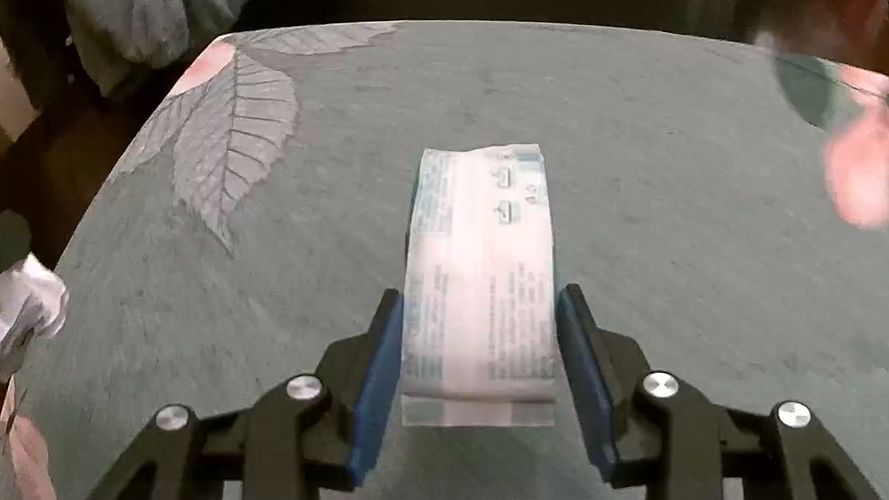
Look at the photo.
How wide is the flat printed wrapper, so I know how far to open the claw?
Roughly 0.04 meters.

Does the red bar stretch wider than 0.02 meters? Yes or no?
No red bar in this image.

